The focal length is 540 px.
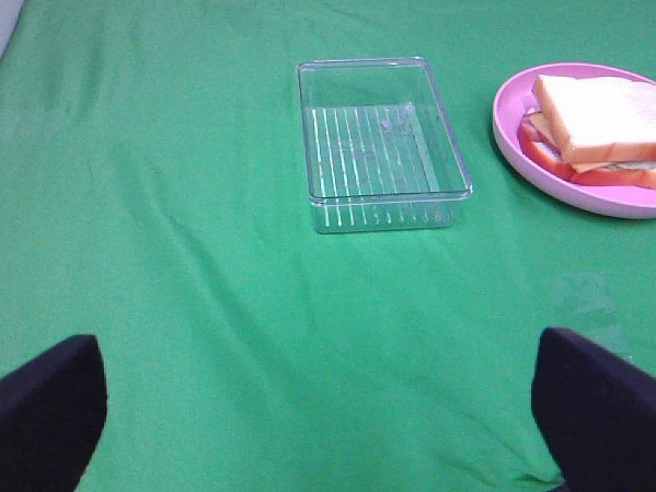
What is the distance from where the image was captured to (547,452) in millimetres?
360

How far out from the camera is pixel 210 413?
36.6 centimetres

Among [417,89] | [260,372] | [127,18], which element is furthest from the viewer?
[127,18]

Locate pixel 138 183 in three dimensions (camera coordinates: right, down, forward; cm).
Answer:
(-17.4, -5.7, 49.2)

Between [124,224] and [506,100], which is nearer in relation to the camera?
[124,224]

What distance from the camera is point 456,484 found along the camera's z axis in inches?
13.60

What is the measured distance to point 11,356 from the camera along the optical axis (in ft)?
1.26

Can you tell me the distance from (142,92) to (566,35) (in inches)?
20.20

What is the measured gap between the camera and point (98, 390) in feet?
0.39

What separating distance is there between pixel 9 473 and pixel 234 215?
1.290 feet

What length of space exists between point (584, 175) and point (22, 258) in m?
0.49

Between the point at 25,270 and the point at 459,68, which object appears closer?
the point at 25,270

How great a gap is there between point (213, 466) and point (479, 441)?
0.17 meters

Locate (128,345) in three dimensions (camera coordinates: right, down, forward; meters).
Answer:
(-0.144, 0.072, 0.394)

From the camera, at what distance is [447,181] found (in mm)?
481

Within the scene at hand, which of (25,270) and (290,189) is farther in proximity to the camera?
(290,189)

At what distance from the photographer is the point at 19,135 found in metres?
0.53

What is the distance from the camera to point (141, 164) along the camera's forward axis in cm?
50.7

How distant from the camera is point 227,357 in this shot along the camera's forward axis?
0.39 metres

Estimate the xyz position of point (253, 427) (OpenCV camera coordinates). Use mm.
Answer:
(-49, 119, 361)

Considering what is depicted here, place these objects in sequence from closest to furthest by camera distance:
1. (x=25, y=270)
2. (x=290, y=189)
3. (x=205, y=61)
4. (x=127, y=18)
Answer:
(x=25, y=270), (x=290, y=189), (x=205, y=61), (x=127, y=18)

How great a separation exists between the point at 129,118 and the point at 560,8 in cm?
56.4

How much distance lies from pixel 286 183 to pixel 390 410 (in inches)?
8.90
